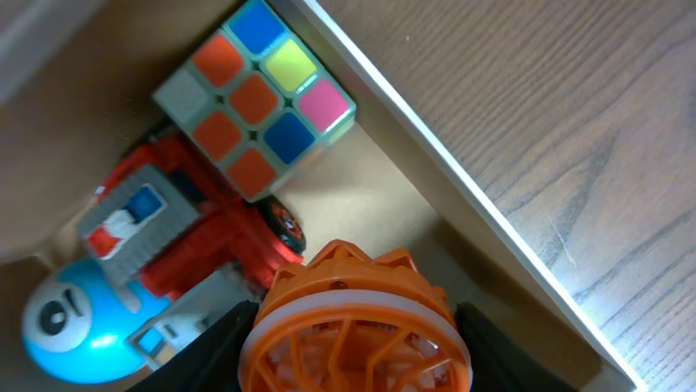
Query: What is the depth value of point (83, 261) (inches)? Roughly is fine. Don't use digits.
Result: Six inches.
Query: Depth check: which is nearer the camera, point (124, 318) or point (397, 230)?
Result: Point (124, 318).
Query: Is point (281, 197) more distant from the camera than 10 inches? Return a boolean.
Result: False
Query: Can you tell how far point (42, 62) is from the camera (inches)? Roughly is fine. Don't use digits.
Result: Four inches.
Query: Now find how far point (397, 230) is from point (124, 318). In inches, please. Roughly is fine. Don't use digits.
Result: Five inches.
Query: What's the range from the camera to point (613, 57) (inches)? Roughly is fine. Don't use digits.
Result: Eight inches.
